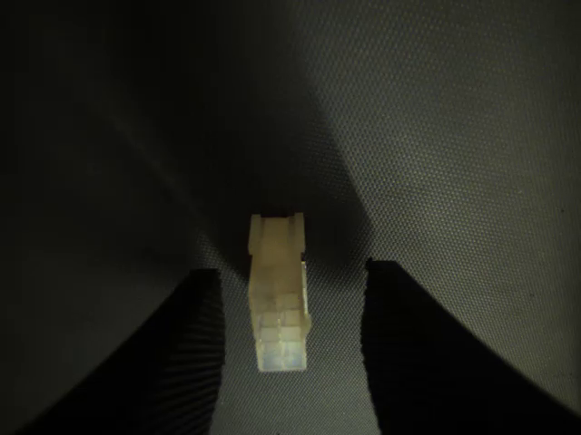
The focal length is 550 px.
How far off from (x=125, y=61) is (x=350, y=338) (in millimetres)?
92

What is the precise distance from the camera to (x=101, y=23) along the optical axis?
0.115 m

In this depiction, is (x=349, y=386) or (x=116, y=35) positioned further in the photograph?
(x=349, y=386)

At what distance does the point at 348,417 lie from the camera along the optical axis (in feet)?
0.552

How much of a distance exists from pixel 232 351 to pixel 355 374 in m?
0.036

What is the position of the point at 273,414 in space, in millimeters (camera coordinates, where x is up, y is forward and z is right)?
(-59, 166, -5)

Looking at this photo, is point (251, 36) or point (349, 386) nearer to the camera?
point (251, 36)

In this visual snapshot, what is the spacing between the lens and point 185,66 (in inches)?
4.69

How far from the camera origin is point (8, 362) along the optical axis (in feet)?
0.523

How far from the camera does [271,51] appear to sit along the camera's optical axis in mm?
118

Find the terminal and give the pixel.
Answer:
[279, 294]

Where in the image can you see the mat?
(436, 137)

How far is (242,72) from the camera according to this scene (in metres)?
0.120

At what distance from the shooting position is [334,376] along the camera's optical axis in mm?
161

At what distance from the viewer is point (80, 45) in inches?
4.61

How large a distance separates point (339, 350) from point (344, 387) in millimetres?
14

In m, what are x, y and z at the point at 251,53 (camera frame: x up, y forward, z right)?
(0.035, 0.118, -0.008)
